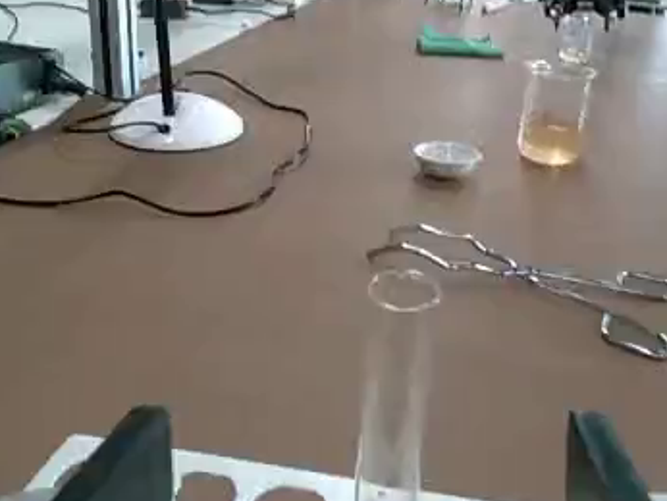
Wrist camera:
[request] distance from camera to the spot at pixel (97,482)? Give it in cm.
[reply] 12.0 cm
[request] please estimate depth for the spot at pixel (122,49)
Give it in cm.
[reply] 89.8 cm
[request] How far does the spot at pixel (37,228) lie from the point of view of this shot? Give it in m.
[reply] 0.608 m
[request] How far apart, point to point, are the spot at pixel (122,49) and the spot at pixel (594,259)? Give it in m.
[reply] 0.607 m
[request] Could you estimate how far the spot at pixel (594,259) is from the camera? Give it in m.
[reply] 0.587 m
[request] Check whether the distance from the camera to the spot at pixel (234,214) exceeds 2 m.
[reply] no
